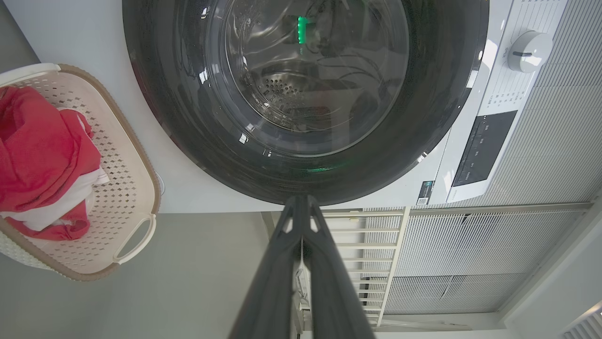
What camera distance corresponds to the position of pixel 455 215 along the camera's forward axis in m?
1.632

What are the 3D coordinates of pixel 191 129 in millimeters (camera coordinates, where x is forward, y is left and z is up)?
(383, 182, 56)

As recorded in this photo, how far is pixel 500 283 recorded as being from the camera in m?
2.012

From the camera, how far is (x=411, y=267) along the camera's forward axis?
1955 millimetres

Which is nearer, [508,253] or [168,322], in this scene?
[168,322]

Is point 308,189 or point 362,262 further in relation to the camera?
point 362,262

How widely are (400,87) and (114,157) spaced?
20.72 inches

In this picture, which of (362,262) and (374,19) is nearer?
(374,19)

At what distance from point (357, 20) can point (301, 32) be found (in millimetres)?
86

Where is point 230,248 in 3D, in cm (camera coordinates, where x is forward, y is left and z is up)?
(115.3, 35.1, -42.8)

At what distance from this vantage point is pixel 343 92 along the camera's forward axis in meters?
0.388

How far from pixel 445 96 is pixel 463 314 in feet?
9.680

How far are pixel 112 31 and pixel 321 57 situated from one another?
1.067ft

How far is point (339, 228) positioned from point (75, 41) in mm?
1519

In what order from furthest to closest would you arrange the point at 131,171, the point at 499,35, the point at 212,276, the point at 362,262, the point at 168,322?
1. the point at 362,262
2. the point at 212,276
3. the point at 168,322
4. the point at 131,171
5. the point at 499,35

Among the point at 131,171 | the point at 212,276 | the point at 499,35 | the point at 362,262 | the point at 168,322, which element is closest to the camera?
the point at 499,35

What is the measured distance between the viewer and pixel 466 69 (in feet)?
0.987

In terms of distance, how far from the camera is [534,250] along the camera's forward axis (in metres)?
1.762

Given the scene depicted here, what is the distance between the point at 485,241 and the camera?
5.759 ft

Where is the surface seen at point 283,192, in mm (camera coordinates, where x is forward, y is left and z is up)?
(439, 33, -56)

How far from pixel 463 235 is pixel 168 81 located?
2107 millimetres

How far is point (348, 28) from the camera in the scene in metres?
0.347

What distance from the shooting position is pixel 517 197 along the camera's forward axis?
150.7cm
